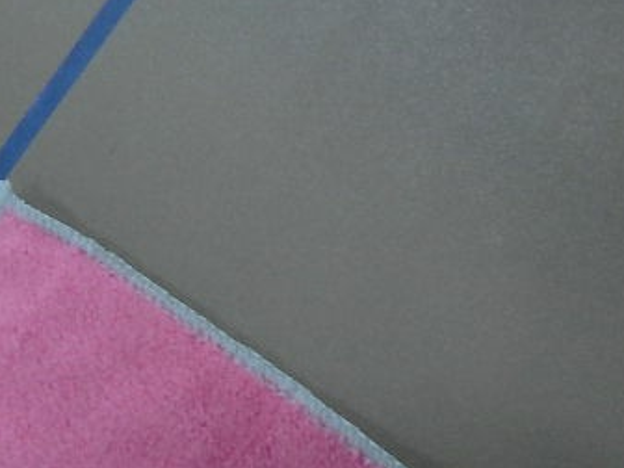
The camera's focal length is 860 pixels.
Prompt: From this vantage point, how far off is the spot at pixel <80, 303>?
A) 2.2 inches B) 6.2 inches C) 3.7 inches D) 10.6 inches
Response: D) 10.6 inches

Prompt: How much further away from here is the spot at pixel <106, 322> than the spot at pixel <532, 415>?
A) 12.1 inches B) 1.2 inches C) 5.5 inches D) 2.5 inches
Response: D) 2.5 inches

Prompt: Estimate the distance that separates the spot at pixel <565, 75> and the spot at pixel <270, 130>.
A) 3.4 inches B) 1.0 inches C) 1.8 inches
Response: A) 3.4 inches

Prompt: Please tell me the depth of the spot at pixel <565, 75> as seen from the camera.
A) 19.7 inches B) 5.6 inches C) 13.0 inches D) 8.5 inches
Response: D) 8.5 inches

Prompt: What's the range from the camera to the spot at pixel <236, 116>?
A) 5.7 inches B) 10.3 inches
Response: B) 10.3 inches

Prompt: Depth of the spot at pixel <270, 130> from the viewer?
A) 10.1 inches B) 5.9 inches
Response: A) 10.1 inches

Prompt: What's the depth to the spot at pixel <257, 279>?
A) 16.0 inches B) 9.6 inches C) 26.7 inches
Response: B) 9.6 inches

